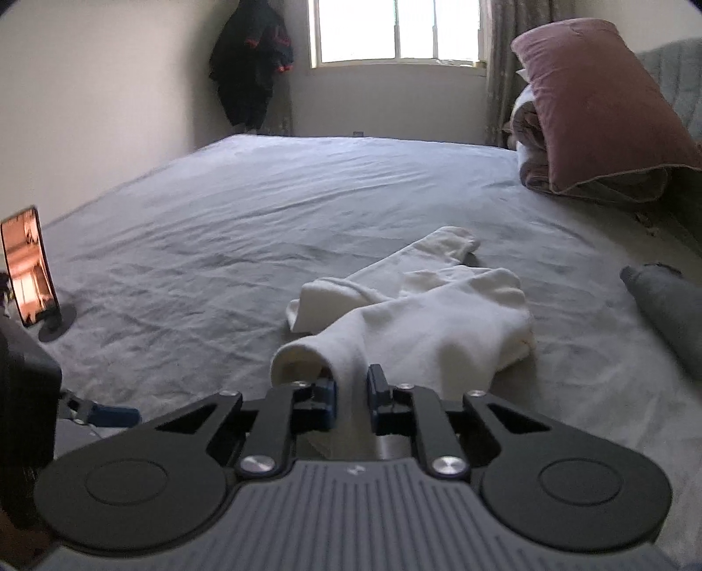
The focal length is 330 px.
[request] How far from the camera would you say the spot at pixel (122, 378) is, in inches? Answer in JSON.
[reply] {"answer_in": 10}
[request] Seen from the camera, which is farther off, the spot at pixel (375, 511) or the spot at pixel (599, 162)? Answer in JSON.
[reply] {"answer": "spot at pixel (599, 162)"}
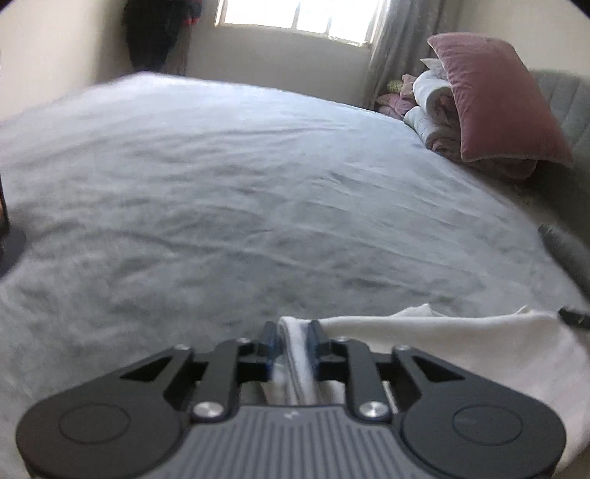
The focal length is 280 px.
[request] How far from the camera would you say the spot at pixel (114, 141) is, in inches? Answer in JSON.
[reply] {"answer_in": 15}
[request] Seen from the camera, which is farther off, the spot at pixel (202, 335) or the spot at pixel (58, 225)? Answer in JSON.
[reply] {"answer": "spot at pixel (58, 225)"}
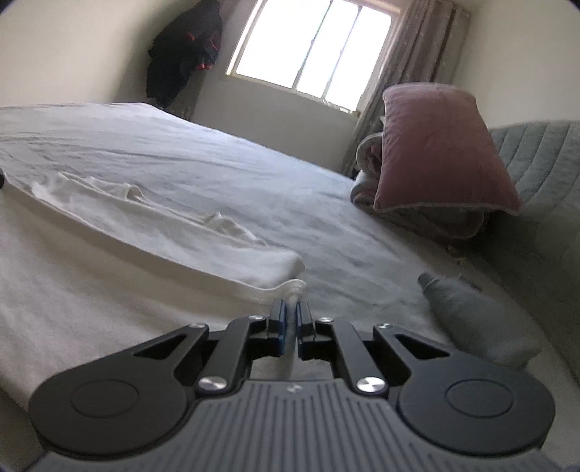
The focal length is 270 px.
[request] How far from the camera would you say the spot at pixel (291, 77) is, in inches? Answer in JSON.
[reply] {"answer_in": 89}
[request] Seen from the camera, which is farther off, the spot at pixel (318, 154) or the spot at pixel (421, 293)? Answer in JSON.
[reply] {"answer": "spot at pixel (318, 154)"}
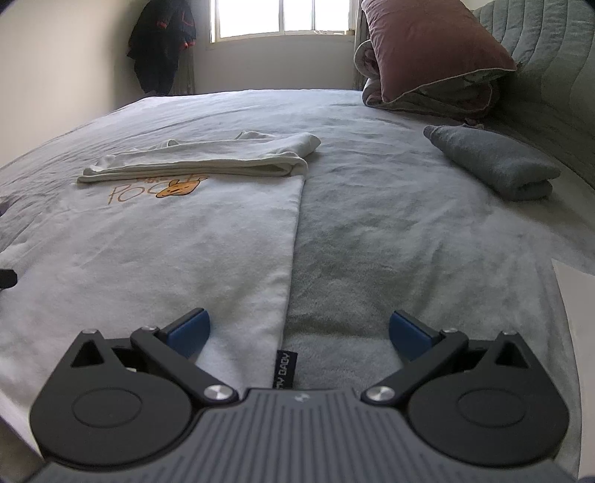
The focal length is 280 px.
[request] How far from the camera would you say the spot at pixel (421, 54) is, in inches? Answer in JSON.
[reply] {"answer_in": 21}
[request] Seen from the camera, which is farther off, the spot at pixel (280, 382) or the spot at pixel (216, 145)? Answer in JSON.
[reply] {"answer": "spot at pixel (216, 145)"}
